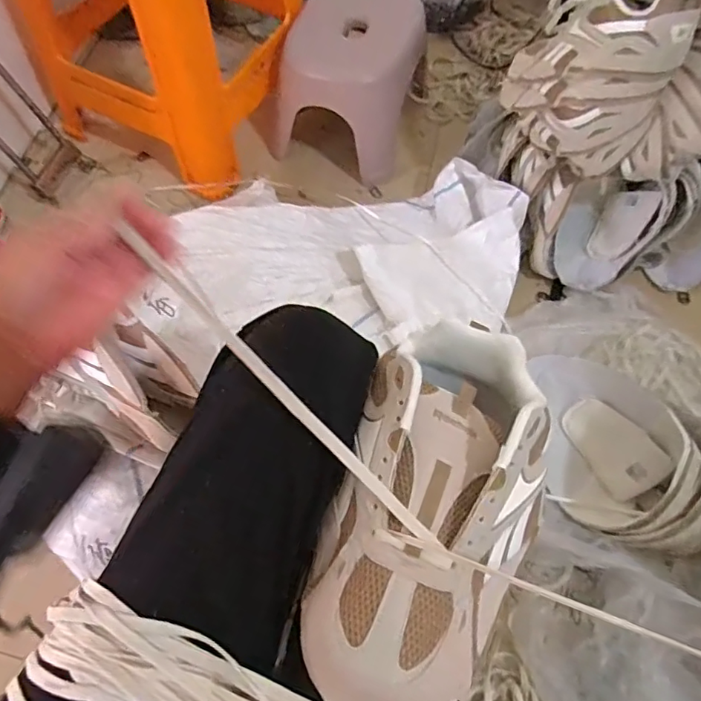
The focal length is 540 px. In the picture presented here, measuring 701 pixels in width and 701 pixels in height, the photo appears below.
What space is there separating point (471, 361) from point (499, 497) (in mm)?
115

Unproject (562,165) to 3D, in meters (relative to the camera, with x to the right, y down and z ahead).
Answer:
(0.320, -0.280, 0.830)

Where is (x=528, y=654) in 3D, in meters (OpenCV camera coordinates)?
(0.204, 0.350, 0.622)

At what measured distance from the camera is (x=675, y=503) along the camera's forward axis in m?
0.620

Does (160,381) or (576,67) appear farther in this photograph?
(576,67)

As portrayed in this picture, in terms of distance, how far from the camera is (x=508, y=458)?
338 mm

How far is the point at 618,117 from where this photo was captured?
690 mm

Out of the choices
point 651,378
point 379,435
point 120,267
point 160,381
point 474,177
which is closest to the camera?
point 120,267

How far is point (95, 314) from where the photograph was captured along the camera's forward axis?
0.932 ft

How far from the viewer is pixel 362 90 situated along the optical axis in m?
0.867

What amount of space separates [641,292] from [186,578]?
31.71 inches

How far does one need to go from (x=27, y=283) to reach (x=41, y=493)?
43.2 centimetres

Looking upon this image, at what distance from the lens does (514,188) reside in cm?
83.1

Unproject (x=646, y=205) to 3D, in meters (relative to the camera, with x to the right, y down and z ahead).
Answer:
(0.457, -0.225, 0.854)

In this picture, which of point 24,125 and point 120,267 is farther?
point 24,125

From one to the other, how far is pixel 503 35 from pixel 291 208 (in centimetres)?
62.0

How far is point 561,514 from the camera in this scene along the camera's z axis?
2.300 feet

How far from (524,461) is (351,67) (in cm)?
72.7

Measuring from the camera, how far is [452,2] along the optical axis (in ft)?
3.622

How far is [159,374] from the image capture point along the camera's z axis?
1.918 ft

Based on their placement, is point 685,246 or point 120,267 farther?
point 685,246

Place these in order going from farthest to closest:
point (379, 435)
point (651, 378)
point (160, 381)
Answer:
point (651, 378) → point (160, 381) → point (379, 435)

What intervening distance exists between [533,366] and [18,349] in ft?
2.142
